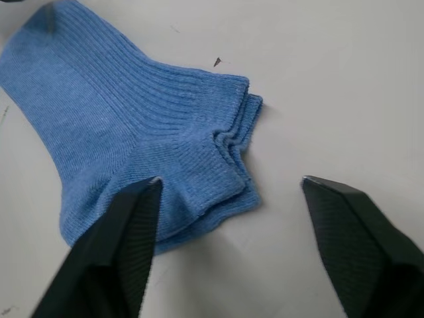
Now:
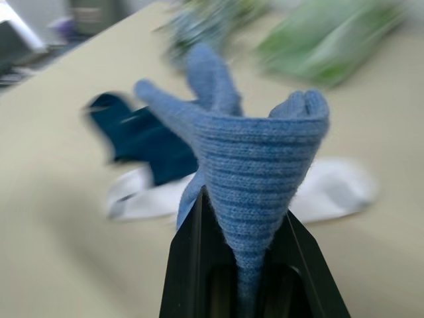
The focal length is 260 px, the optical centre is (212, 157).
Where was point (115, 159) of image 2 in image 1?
out of view
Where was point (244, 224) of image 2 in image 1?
moved
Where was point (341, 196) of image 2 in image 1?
out of view
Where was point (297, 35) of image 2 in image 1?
out of view
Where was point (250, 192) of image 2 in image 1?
moved
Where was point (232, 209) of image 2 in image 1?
moved
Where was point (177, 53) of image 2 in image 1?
out of view
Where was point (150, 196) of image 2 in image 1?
out of view
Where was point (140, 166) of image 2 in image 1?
out of view
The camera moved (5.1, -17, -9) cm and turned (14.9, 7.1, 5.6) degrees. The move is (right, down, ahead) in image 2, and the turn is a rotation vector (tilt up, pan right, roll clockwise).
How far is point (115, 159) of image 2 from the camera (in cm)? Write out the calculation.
In image 1: out of view, so can't triangulate
Depth by eye ≈ 38.2 cm
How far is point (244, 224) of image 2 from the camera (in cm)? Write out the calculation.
In image 1: it moved, so can't triangulate
Depth by eye ≈ 5.7 cm
